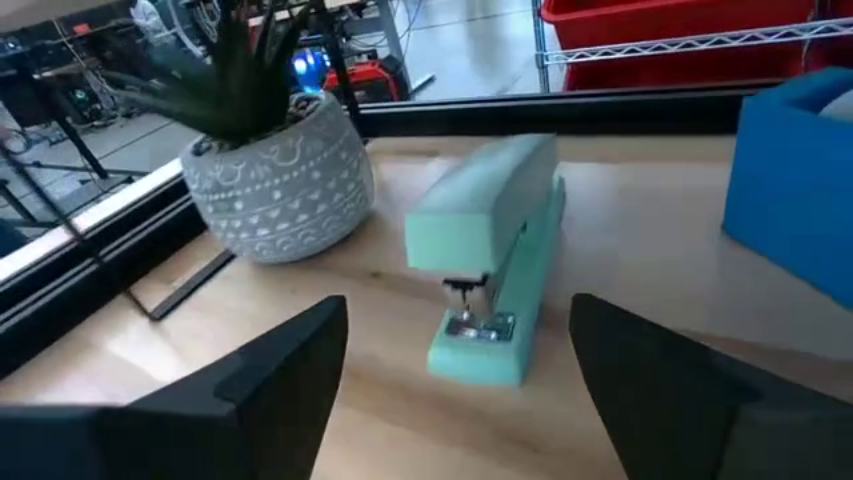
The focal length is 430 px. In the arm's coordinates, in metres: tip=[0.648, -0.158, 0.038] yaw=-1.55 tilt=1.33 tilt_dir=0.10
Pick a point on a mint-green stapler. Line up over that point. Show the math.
Mint-green stapler: pixel (493, 254)
Where the gripper would land: (505, 418)
Offset right in the picture ≈ 0.009 m (measured in the arm's xy plane; from this camera angle, the point appears left of the landing spot)
Offset up in the picture ≈ 0.022 m
Picture right, in the arm's axes = (cos(yaw), sin(yaw)) = (cos(-1.55), sin(-1.55)) = (0.021, -1.000)
Picture up, in the arm's axes = (-sin(yaw), cos(yaw)) = (1.000, 0.021)
Move = offset right · picture right + offset up · picture up = 0.009 · (0.021, -1.000) + 0.022 · (1.000, 0.021) = (0.022, -0.009) m
Target = tip + move = (0.648, -0.158) + (0.022, -0.009) = (0.670, -0.167) m
Length of the move = √(0.022² + (-0.009)²) = 0.024 m
Already lined up (within 0.02 m)? 0.024 ≥ 0.02, so no
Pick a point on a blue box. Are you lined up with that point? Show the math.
Blue box: pixel (789, 187)
Where the gripper would land: (505, 418)
Offset right in the picture ≈ 0.104 m
Offset up in the picture ≈ 0.042 m
Picture right, in the arm's axes = (cos(yaw), sin(yaw)) = (cos(-1.55), sin(-1.55)) = (0.021, -1.000)
Picture up, in the arm's axes = (-sin(yaw), cos(yaw)) = (1.000, 0.021)
Move = offset right · picture right + offset up · picture up = 0.104 · (0.021, -1.000) + 0.042 · (1.000, 0.021) = (0.044, -0.103) m
Target = tip + move = (0.648, -0.158) + (0.044, -0.103) = (0.692, -0.261) m
Length of the move = √(0.044² + (-0.103)²) = 0.112 m
Lined up (within 0.02 m)? 0.112 ≥ 0.02, so no
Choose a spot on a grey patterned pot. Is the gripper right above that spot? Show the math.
Grey patterned pot: pixel (277, 174)
Where the gripper would land: (505, 418)
Offset right in the picture ≈ -0.080 m
Offset up in the picture ≈ 0.104 m
Picture right, in the arm's axes = (cos(yaw), sin(yaw)) = (cos(-1.55), sin(-1.55)) = (0.021, -1.000)
Picture up, in the arm's axes = (-sin(yaw), cos(yaw)) = (1.000, 0.021)
Move = offset right · picture right + offset up · picture up = -0.080 · (0.021, -1.000) + 0.104 · (1.000, 0.021) = (0.102, 0.082) m
Target = tip + move = (0.648, -0.158) + (0.102, 0.082) = (0.750, -0.076) m
Length of the move = √(0.102² + 0.082²) = 0.131 m
Lined up (within 0.02 m)? 0.131 ≥ 0.02, so no
